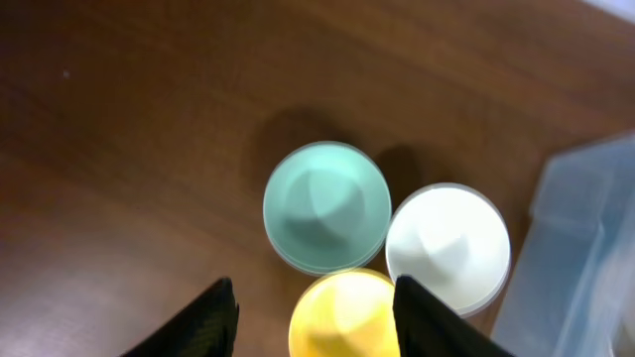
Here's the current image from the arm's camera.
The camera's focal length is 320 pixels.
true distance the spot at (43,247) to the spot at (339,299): 31.7 cm
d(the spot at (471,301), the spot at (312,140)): 22.7 cm
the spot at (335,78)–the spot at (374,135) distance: 7.6 cm
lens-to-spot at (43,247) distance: 33.5 cm
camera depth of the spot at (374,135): 35.3 cm
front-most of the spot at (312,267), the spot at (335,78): the spot at (312,267)
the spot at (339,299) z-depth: 34.0 cm
